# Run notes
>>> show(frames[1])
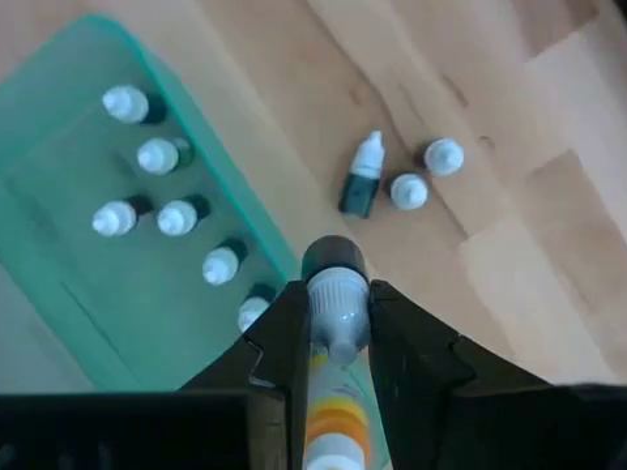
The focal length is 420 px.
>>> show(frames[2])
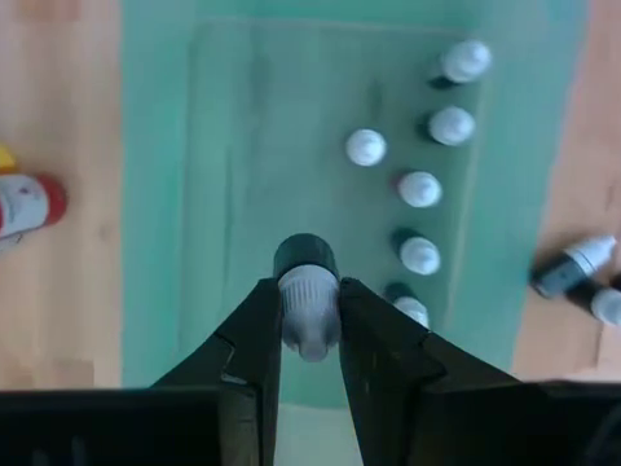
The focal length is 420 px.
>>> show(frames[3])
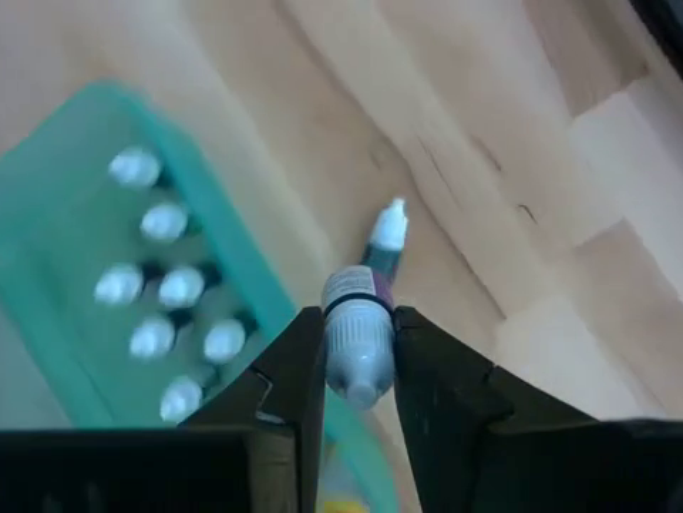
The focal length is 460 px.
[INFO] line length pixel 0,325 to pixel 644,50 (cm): 39.7
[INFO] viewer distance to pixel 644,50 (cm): 22.3
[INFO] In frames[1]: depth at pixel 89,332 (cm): 27.9
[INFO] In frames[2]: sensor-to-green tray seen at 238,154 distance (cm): 24.6
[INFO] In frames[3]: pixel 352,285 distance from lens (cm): 11.5
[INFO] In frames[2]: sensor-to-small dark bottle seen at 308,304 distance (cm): 9.7
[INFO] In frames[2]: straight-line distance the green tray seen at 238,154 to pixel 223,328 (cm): 18.4
